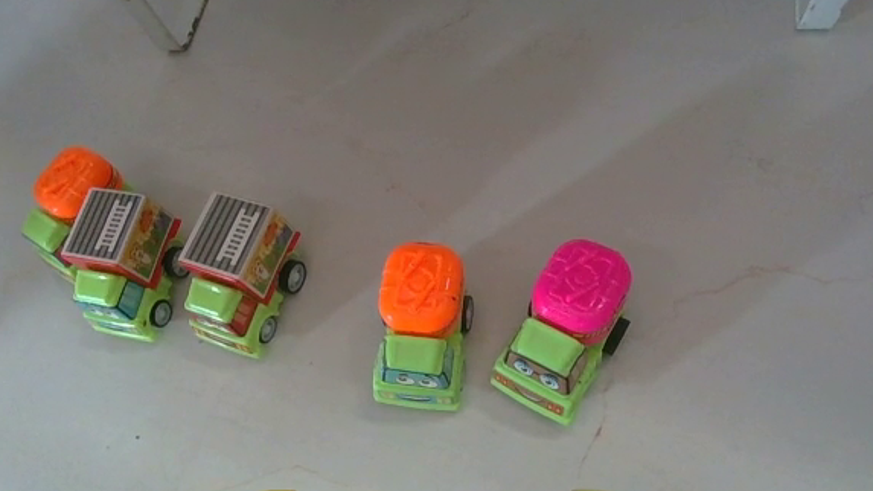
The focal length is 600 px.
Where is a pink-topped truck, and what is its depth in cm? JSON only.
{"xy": [576, 325], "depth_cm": 17.2}
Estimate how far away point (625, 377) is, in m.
0.20
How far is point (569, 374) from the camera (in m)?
0.17
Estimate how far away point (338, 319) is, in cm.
22.5
